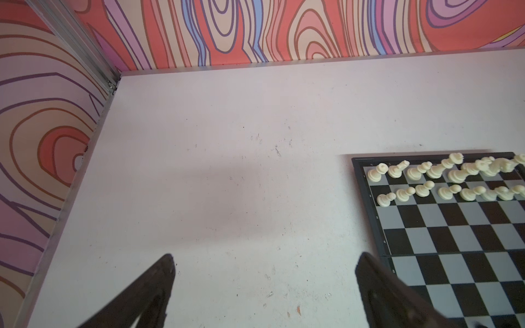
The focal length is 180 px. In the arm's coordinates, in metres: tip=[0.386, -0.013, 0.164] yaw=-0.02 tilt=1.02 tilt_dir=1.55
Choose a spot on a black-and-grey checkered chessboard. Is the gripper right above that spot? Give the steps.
Black-and-grey checkered chessboard: pixel (451, 246)
Going straight down, the gripper lands at: (261, 277)
Gap right in the picture ≈ 0.229 m
Gap up in the picture ≈ 0.027 m
Picture right, in the arm's axes = (cos(yaw), sin(yaw)) = (cos(-0.02), sin(-0.02)) = (1.000, -0.020)
Picture up, in the arm's axes = (-sin(yaw), cos(yaw)) = (0.020, 1.000)
Move = gap right * picture right + gap up * picture up = 0.229 * (1.000, -0.020) + 0.027 * (0.020, 1.000) = (0.230, 0.022) m
New position = tip + move = (0.386, -0.013) + (0.230, 0.022) = (0.616, 0.009) m
Length of the move = sqrt(0.230^2 + 0.022^2) = 0.231 m
Lined up (within 0.02 m)? 0.231 >= 0.02, so no
